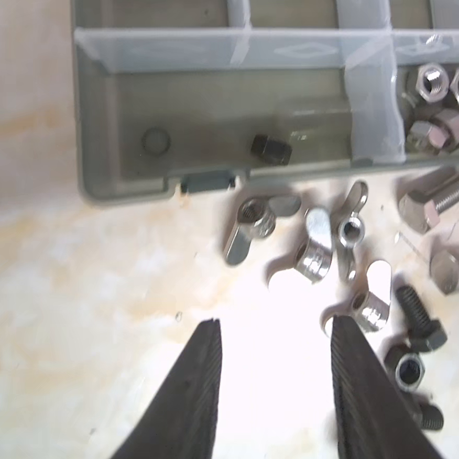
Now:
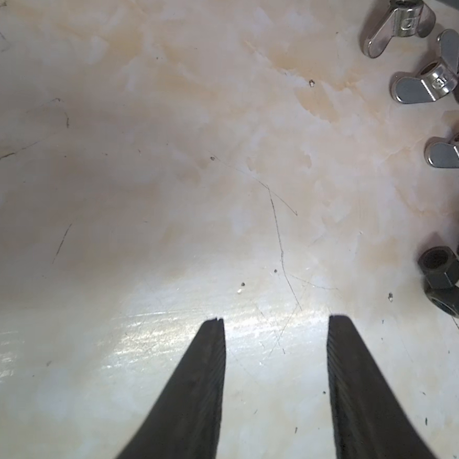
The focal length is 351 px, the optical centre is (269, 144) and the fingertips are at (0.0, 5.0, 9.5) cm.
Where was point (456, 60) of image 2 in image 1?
[328, 235]
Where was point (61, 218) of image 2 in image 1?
out of view
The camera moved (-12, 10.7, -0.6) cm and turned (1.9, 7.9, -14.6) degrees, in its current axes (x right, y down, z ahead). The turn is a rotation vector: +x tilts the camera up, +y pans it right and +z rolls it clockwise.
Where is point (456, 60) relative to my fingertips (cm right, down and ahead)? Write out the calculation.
Same point in image 1: (328, 235)
Lens distortion: small
With the camera's turn undone = (328, 235) rotated by (-1.9, -7.9, 14.6) degrees = (254, 252)
Parallax in x = 254 − 456 = -202 px
Pixels from centre = 254 − 269 = -15 px
Depth = (focal length × move right − pixels from centre × move ahead) / parallax = (351 × (-12) − (-15) × (-0.6)) / (-202) = (-4212 − 9) / (-202) = -4221 / (-202) = 20.9 cm
Right of the camera ≈ 11.1 cm
Down from the camera ≈ -4.7 cm
Offset = (right, down, depth) − fingertips = (11.1, -4.7, 20.9) − (0.0, 5.0, 9.5) = (11.1, -9.7, 11.4) cm
Between the fingers? no
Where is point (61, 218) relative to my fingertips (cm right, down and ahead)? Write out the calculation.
Same point in image 1: out of view, so can't triangulate
Estimated depth ≈ 14.1 cm
Right of the camera ≈ -8.4 cm
Down from the camera ≈ 2.8 cm
Offset = (right, down, depth) − fingertips = (-8.4, 2.8, 14.1) − (0.0, 5.0, 9.5) = (-8.4, -2.2, 4.6) cm
Between the fingers? no
